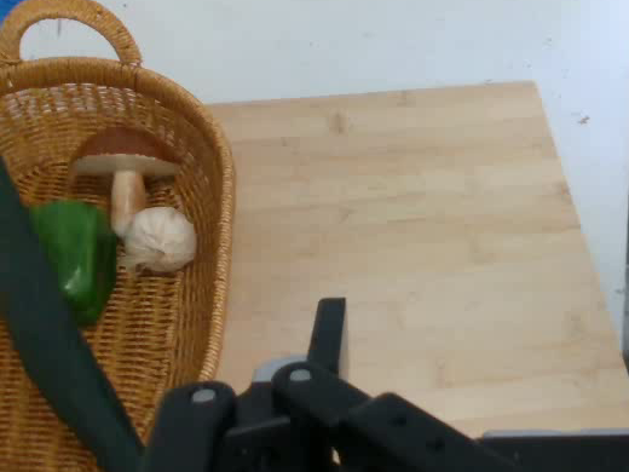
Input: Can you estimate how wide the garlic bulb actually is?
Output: approx. 4.8 cm
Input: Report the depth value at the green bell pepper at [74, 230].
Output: approx. 49.9 cm
